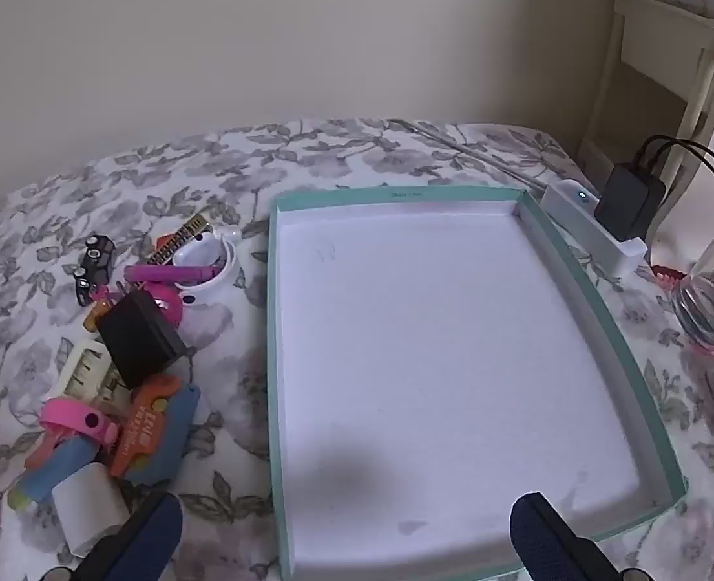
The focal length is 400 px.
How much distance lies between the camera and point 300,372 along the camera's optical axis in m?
0.24

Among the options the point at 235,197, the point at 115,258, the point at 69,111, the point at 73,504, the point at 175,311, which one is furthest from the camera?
the point at 69,111

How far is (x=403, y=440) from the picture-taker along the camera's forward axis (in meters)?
0.21

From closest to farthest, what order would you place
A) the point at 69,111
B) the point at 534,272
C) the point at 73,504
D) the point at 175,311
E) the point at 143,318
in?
the point at 73,504
the point at 143,318
the point at 175,311
the point at 534,272
the point at 69,111

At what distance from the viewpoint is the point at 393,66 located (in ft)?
1.59

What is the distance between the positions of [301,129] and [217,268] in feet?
0.94

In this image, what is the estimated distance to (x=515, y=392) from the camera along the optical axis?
8.96 inches

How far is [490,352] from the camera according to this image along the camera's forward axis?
0.25 meters

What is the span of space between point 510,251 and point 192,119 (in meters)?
0.46

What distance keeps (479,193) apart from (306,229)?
0.16 m

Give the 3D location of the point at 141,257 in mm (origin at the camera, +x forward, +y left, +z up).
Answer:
(328, 195, 38)

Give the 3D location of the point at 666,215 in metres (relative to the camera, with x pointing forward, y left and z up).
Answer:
(0.312, -0.311, 0.097)

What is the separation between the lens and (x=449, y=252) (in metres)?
0.32

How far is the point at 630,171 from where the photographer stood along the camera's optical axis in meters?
0.27

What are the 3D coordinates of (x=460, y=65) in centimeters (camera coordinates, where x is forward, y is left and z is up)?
(48.3, -14.2, 32.3)

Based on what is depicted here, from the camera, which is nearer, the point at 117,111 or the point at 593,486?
the point at 593,486

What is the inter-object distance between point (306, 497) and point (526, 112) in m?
0.59

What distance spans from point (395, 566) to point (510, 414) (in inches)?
4.38

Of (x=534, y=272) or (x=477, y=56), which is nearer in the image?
(x=534, y=272)

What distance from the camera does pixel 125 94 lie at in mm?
468

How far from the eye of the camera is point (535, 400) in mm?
223

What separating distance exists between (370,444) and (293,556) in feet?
0.24

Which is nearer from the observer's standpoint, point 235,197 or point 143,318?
point 143,318
